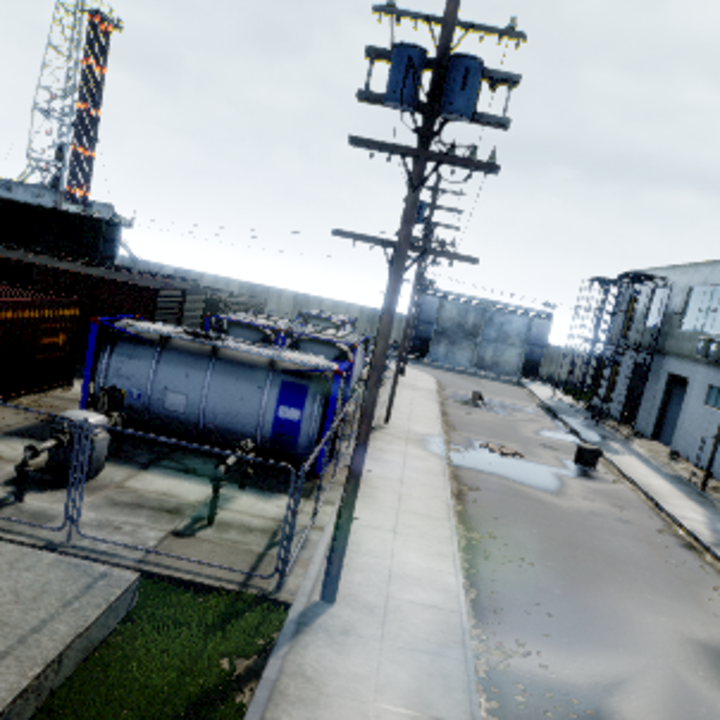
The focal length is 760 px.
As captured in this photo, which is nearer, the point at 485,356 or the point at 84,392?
the point at 84,392

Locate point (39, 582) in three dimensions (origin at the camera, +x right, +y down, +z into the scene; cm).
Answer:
(-440, 309, 1024)

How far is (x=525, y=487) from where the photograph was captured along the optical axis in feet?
83.3

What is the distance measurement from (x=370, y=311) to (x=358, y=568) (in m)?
54.2

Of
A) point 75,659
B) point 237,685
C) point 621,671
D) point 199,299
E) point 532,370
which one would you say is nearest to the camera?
point 75,659

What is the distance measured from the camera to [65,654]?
8803mm

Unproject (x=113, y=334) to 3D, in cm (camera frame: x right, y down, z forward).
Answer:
(-674, -60, 2097)

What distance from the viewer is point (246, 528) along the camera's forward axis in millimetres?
15492

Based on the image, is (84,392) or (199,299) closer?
(84,392)

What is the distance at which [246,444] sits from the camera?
17.2m

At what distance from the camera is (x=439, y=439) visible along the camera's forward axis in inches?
1175

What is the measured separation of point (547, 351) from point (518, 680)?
2270 inches

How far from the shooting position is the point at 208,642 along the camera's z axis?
34.0 ft

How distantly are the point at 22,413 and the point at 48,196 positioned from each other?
58.4 m

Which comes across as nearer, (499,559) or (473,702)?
(473,702)

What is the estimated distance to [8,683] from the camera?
309 inches

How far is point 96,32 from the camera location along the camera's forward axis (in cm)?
7694

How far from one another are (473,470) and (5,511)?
16354 millimetres

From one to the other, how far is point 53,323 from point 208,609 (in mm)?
14803

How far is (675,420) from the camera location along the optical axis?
134 ft

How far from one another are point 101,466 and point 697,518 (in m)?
19.1

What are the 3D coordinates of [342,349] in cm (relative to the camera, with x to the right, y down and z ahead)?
(-69, -30, 2971)

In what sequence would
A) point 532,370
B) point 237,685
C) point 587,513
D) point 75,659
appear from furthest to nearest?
1. point 532,370
2. point 587,513
3. point 237,685
4. point 75,659
